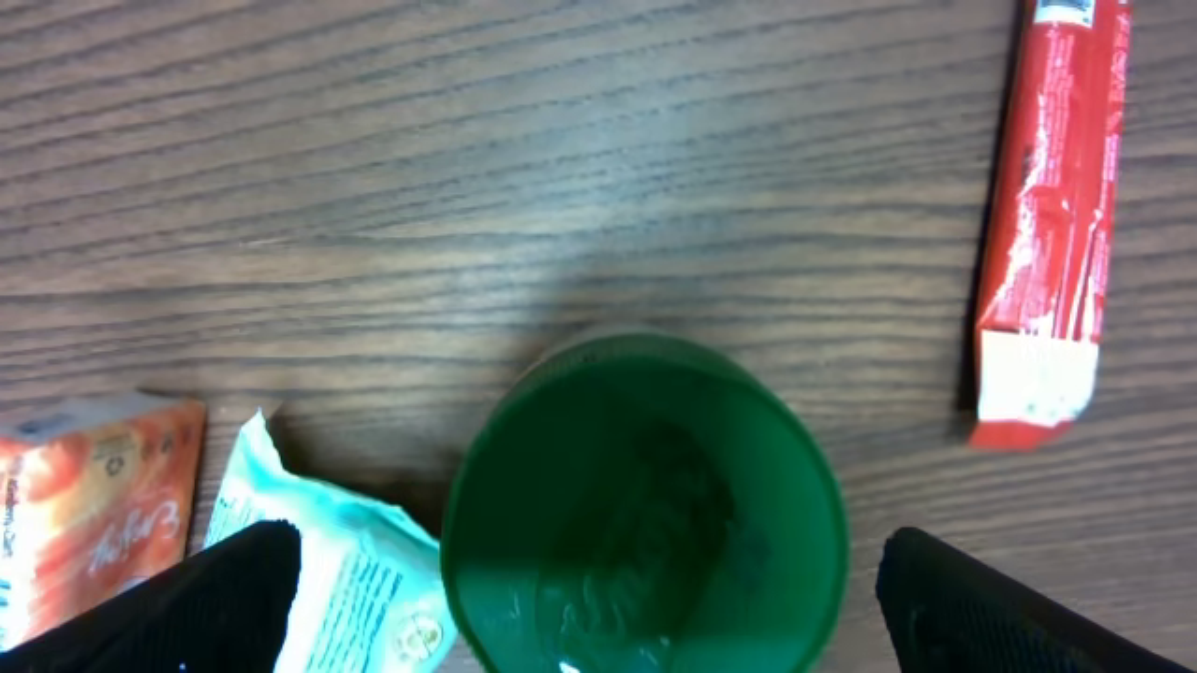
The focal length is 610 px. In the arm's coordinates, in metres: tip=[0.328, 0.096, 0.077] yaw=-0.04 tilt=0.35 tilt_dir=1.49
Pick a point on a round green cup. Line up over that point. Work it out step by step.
Round green cup: at (640, 505)
Spot straight below the gripper: (592, 556)
Gap right in the picture ≈ 0.007 m
Gap up in the picture ≈ 0.009 m
Picture right, in the arm's axes = (cos(yaw), sin(yaw)) = (cos(-0.04), sin(-0.04)) = (0.999, -0.040)
Picture up, in the arm's axes = (-sin(yaw), cos(yaw)) = (0.040, 0.999)
Move = gap right × picture right + gap up × picture up = 0.007 × (0.999, -0.040) + 0.009 × (0.040, 0.999) = (0.007, 0.009) m
Goal = tip + move = (0.328, 0.096) + (0.007, 0.009) = (0.335, 0.105) m
Distance to move = √(0.007² + 0.009²) = 0.011 m
Already lined up (within 0.02 m)? 0.011 < 0.02, so yes
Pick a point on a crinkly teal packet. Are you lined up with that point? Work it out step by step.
Crinkly teal packet: at (328, 569)
Spot straight below the gripper: (592, 556)
Gap right in the picture ≈ -0.068 m
Gap up in the picture ≈ -0.032 m
Picture right, in the arm's axes = (cos(yaw), sin(yaw)) = (cos(-0.04), sin(-0.04)) = (0.999, -0.040)
Picture up, in the arm's axes = (-sin(yaw), cos(yaw)) = (0.040, 0.999)
Move = gap right × picture right + gap up × picture up = -0.068 × (0.999, -0.040) + (-0.032) × (0.040, 0.999) = (-0.069, -0.029) m
Goal = tip + move = (0.328, 0.096) + (-0.069, -0.029) = (0.259, 0.067) m
Distance to move = √((-0.069)² + (-0.029)²) = 0.075 m
Lined up (within 0.02 m)? 0.075 ≥ 0.02, so no
